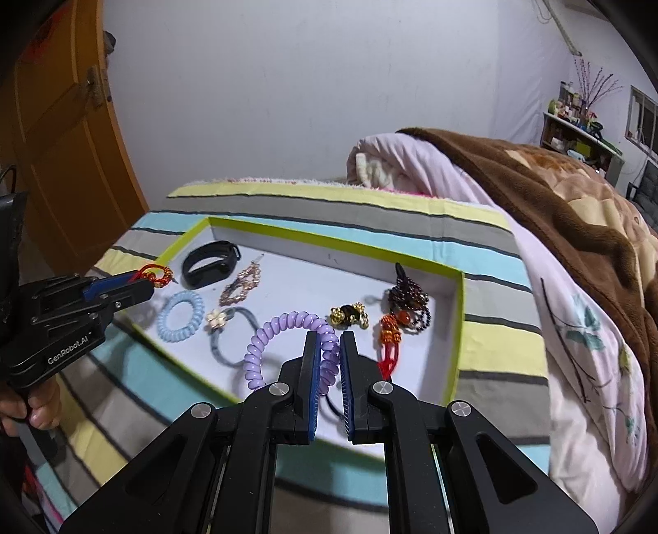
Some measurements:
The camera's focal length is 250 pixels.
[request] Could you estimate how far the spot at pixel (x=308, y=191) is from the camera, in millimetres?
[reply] 354
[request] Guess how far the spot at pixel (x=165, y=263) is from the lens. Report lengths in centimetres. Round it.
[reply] 23
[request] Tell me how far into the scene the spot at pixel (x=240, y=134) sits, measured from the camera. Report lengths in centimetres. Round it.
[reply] 104
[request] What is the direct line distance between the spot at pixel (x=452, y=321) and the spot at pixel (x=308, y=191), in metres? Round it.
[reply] 0.27
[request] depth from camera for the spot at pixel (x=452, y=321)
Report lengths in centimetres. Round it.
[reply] 18
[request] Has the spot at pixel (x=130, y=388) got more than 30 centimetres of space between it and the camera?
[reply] No
